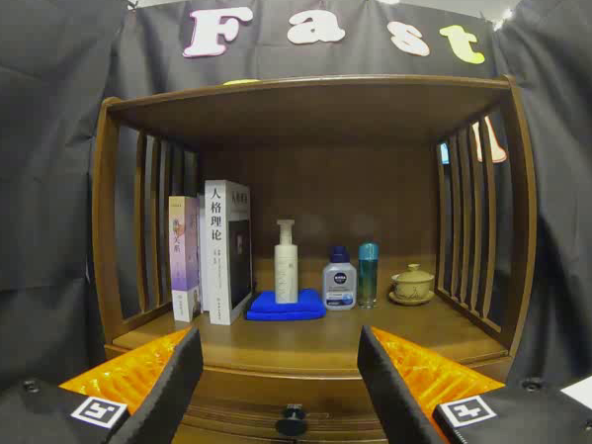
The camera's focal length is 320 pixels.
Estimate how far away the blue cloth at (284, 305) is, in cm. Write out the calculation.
Physical size ≈ 12.1 cm
Opposite edges: (250, 307), (321, 303)
Apparent size = sqrt((321 - 250)^2 + (307 - 303)^2) = 71 px
Distance from the camera = focal length * physical size / apparent size = 320 * 12.1 / 71 = 54.5 cm
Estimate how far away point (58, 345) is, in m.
0.672
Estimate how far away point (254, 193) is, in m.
0.707
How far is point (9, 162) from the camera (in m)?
0.669
